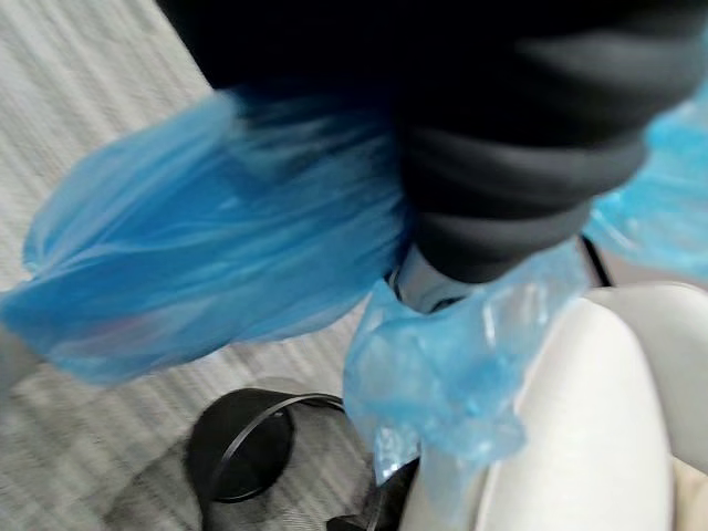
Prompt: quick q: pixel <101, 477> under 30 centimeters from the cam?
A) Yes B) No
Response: B) No

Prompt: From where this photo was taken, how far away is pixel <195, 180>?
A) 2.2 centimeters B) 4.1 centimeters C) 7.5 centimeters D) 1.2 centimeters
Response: C) 7.5 centimeters

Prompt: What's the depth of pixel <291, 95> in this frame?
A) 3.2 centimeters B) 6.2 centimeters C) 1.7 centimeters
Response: B) 6.2 centimeters

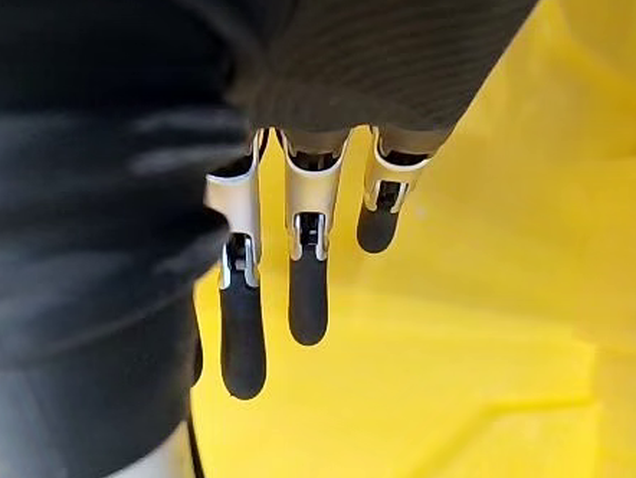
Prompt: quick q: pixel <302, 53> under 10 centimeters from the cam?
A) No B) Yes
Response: B) Yes

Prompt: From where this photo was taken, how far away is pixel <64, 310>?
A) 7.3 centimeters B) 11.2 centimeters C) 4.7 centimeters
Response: C) 4.7 centimeters

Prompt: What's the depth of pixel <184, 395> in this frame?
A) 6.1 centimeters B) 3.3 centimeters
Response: A) 6.1 centimeters

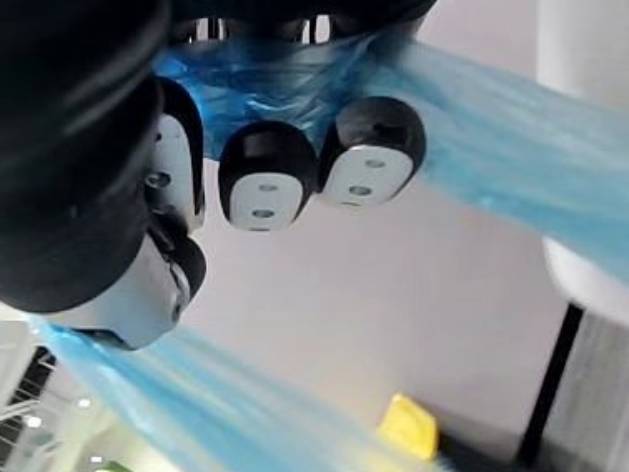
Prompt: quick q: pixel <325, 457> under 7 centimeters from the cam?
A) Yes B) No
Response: B) No

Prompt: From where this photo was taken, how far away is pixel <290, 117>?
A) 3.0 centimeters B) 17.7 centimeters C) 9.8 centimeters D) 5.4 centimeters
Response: C) 9.8 centimeters

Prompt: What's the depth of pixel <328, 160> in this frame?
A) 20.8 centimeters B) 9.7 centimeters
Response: B) 9.7 centimeters

